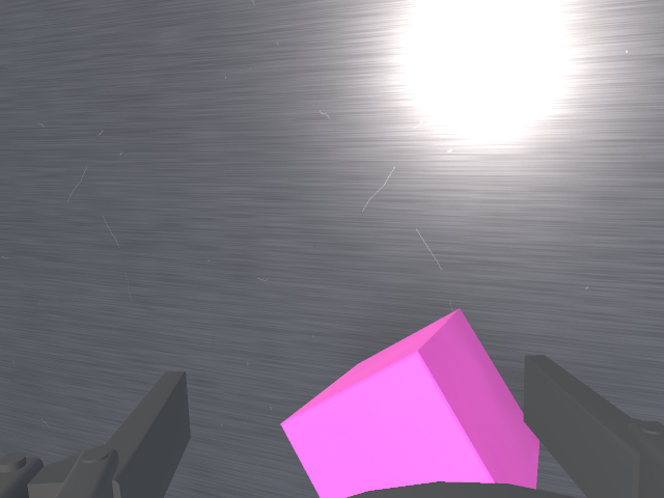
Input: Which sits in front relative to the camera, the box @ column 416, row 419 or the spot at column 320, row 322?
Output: the box @ column 416, row 419
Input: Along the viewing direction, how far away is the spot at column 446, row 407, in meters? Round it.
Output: 0.20 m
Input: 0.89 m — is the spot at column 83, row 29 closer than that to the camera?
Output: yes
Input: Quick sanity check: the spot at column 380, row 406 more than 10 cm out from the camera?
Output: yes
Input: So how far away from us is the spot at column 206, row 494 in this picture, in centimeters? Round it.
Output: 36 cm
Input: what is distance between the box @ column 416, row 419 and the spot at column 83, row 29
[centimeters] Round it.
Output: 33 cm
